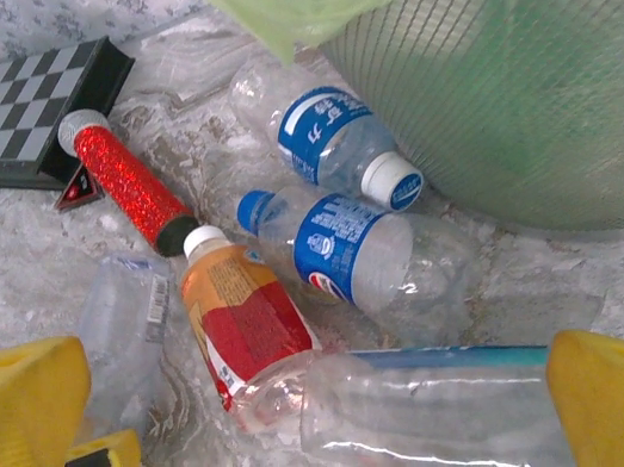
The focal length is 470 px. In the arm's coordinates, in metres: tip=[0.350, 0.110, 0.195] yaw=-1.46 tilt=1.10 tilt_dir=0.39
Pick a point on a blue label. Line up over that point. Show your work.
Blue label: pixel (327, 109)
Spot straight below the gripper: (488, 428)
Gap right in the picture ≈ -0.047 m
Gap up in the picture ≈ 0.171 m
Picture right, in the arm's axes = (cos(yaw), sin(yaw)) = (cos(-1.46), sin(-1.46)) = (0.111, -0.994)
Picture up, in the arm's axes = (-sin(yaw), cos(yaw)) = (0.994, 0.111)
Move = gap right × picture right + gap up × picture up = -0.047 × (0.111, -0.994) + 0.171 × (0.994, 0.111) = (0.165, 0.066) m
Goal = tip + move = (0.350, 0.110) + (0.165, 0.066) = (0.515, 0.176) m
Distance to move = √(0.165² + 0.066²) = 0.178 m
Lined up to begin with (within 0.02 m)? 0.178 ≥ 0.02, so no
